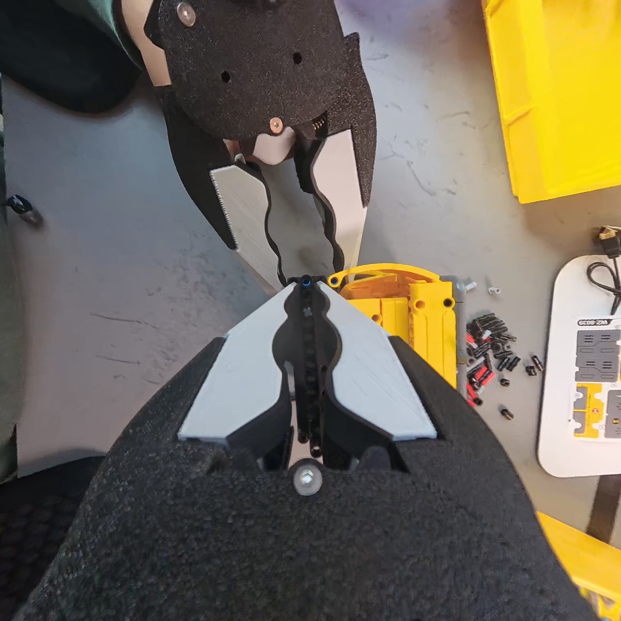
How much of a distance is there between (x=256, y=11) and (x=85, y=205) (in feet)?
0.68

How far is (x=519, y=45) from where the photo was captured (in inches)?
6.89

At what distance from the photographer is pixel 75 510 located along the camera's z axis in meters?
0.23

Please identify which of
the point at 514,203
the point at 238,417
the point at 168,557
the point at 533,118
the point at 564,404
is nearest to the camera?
the point at 168,557

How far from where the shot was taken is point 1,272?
0.631ft

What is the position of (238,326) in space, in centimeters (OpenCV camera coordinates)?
(-2.8, 0.6, 10.0)

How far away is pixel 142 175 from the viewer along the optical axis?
8.49 inches

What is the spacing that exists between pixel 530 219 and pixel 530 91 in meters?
0.11

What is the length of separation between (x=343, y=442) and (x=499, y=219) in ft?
0.86

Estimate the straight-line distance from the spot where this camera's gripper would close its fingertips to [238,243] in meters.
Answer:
0.05

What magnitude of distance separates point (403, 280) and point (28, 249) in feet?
0.98

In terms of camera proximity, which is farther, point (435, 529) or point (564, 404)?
point (564, 404)

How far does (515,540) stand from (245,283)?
219 mm

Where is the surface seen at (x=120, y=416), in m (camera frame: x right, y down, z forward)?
(-0.175, 0.098, 0.240)

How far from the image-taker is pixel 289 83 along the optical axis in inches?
4.33

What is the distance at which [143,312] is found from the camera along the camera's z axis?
23.0 cm

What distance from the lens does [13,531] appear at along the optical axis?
226 millimetres

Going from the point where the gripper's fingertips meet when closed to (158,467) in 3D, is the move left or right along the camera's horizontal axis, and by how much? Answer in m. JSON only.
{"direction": "left", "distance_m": 0.033}

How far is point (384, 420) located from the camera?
0.07m

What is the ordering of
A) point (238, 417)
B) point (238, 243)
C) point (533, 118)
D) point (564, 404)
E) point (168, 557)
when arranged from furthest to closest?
point (564, 404) > point (533, 118) > point (238, 243) > point (238, 417) > point (168, 557)

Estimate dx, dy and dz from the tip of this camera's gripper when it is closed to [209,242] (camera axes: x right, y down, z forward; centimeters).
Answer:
(-8.8, -4.5, 7.4)

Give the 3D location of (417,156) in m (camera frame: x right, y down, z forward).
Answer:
(0.093, -0.135, 0.228)

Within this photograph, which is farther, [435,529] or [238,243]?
[238,243]

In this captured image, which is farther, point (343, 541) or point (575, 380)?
point (575, 380)

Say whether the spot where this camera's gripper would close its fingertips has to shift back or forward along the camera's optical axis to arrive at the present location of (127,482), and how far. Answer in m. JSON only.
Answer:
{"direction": "back", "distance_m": 0.098}

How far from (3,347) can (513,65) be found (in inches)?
16.78

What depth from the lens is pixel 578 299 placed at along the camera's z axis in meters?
0.25
